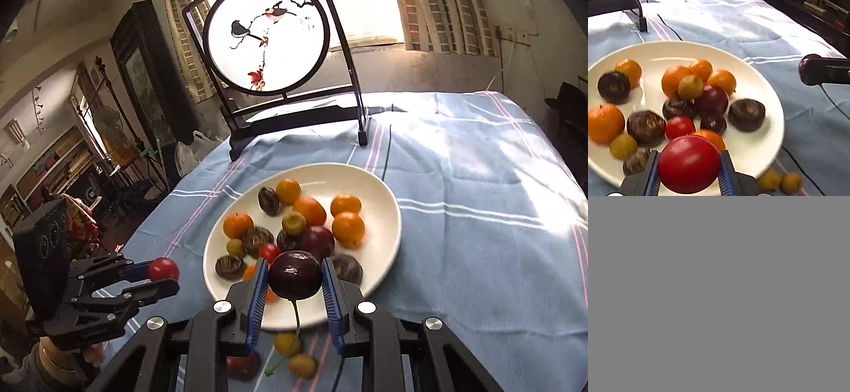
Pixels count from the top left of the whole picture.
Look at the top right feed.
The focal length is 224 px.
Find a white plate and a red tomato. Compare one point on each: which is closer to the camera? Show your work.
White plate: pixel (767, 96), depth ≈ 28.2 cm
Red tomato: pixel (689, 164), depth ≈ 10.6 cm
Compare the depths: 10.6 < 28.2
Closer: red tomato
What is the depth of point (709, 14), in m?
0.539
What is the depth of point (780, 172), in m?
0.231
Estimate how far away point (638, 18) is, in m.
0.474
